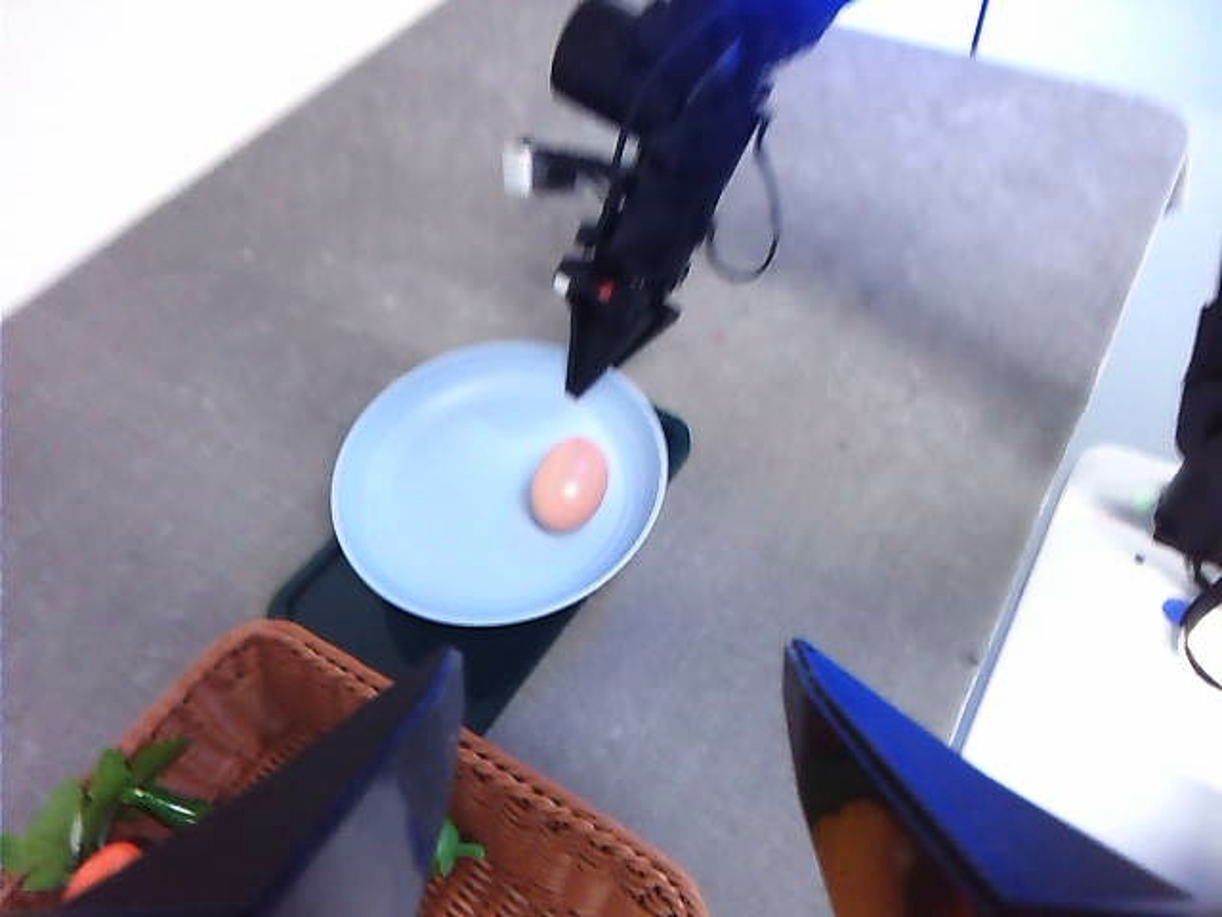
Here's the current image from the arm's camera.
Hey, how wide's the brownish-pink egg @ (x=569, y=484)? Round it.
0.05 m.

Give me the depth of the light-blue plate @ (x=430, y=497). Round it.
0.59 m.

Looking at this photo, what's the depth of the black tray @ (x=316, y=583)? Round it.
0.55 m.

